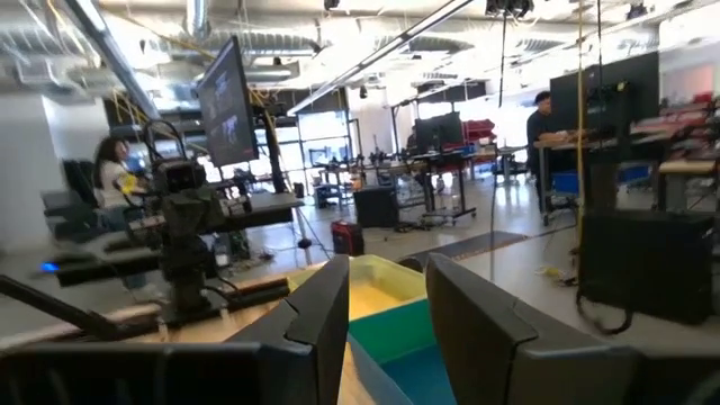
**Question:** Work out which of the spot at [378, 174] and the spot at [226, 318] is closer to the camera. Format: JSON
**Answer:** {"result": "spot at [226, 318]"}

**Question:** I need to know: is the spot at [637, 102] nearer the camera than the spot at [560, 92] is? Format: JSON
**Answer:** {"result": true}

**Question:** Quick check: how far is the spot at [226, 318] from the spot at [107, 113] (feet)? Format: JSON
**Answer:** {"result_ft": 17.9}

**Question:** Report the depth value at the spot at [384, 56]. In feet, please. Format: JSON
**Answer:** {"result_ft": 16.2}

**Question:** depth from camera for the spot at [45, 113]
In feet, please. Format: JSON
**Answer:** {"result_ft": 15.2}

